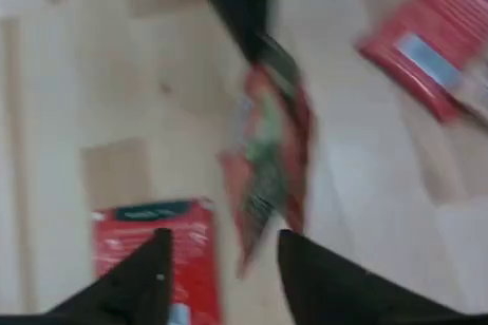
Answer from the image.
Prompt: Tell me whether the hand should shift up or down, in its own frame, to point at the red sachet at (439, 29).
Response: Go up.

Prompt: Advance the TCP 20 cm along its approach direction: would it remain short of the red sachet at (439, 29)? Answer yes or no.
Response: no

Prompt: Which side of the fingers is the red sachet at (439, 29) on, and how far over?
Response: Roughly 0.121 m right.

